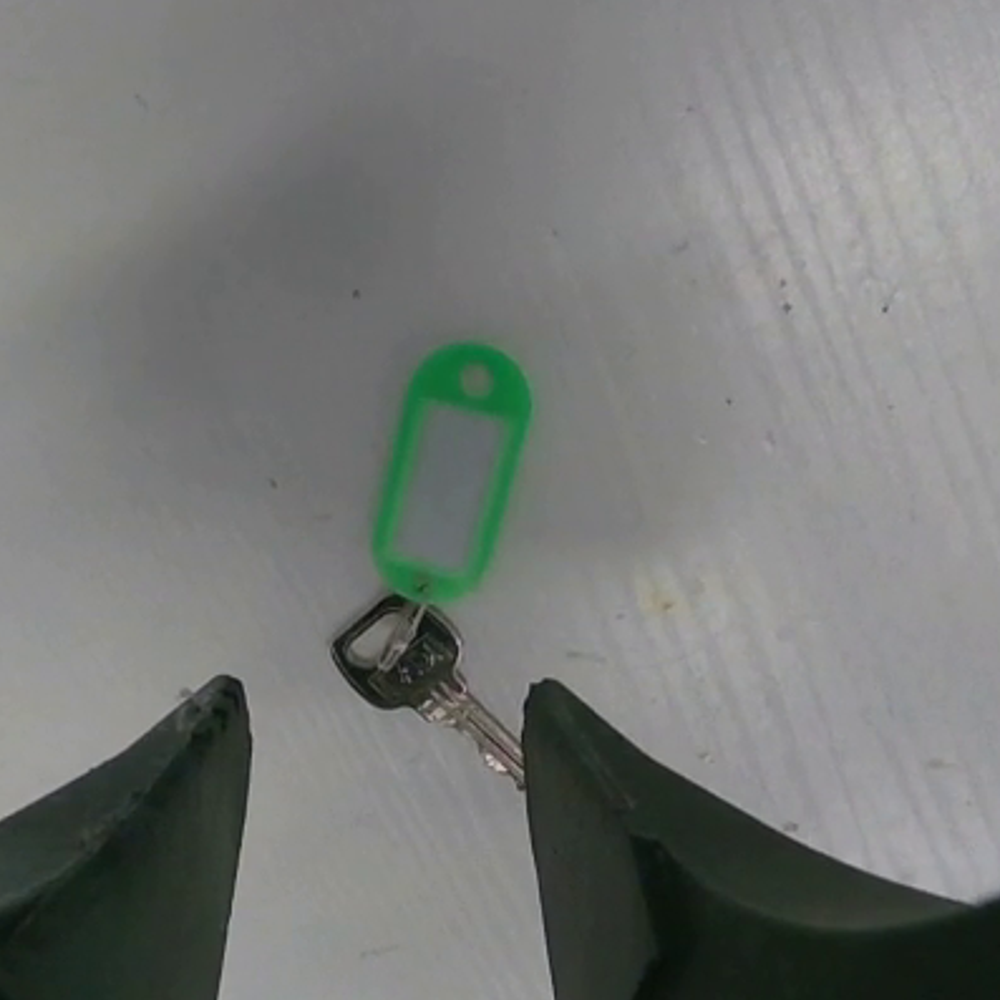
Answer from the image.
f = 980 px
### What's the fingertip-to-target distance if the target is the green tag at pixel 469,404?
Looks like 56 mm.

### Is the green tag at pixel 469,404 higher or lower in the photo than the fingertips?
In the photo, the green tag at pixel 469,404 appears higher than the fingertips.

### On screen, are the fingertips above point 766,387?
No.

